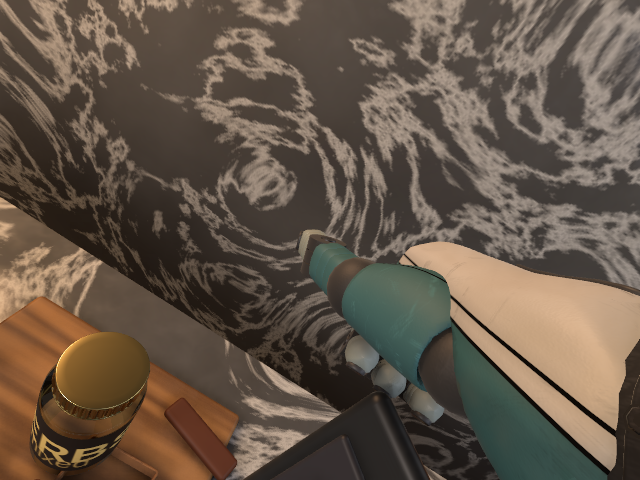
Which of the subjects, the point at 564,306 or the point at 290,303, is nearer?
the point at 564,306

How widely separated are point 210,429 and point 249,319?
79.1 cm

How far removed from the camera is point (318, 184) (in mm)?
953

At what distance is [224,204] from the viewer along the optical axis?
1.056m

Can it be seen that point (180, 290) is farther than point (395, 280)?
Yes

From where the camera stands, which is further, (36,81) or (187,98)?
(36,81)

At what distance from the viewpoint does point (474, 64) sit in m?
0.739

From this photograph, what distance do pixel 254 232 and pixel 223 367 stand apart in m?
0.546

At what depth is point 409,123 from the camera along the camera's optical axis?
0.825 meters

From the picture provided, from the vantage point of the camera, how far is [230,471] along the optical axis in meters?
0.464

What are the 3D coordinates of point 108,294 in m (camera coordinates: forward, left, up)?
(0.570, 0.342, -0.088)

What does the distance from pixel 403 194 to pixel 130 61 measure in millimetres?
785

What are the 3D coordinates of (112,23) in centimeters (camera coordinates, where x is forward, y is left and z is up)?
(87.5, 51.5, 53.7)

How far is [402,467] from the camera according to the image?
0.367 ft

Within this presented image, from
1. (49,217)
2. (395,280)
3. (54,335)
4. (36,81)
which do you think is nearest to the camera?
(395,280)

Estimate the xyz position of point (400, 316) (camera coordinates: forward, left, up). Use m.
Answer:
(0.092, -0.021, -0.020)

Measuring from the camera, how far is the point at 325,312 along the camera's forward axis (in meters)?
1.169

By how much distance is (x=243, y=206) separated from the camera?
104.4 centimetres

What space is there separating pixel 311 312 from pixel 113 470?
2.629 feet

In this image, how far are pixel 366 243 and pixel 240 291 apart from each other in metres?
0.486

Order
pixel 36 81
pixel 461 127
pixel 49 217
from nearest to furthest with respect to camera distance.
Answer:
pixel 461 127
pixel 36 81
pixel 49 217

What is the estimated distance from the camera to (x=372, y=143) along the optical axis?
86.7 cm

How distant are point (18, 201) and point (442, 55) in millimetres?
1450
